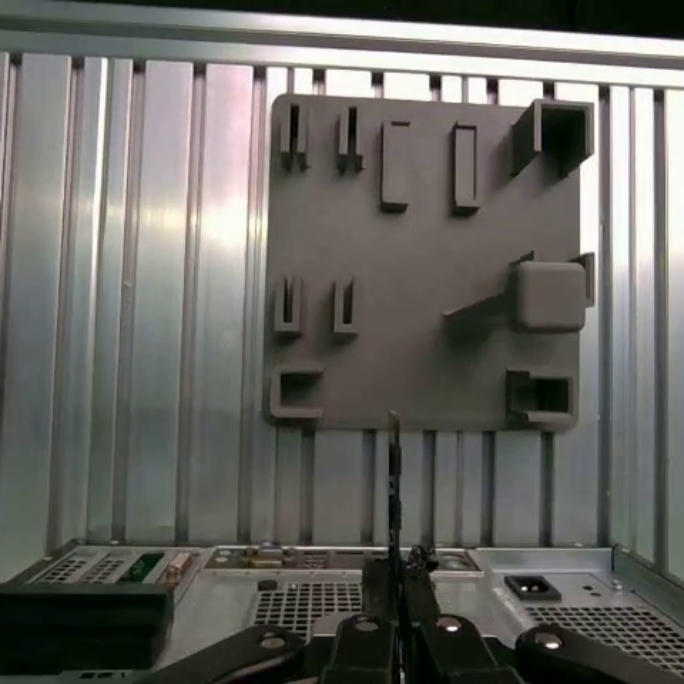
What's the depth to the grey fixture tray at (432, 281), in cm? 36.8 centimetres
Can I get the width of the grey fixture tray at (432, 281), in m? 0.201 metres
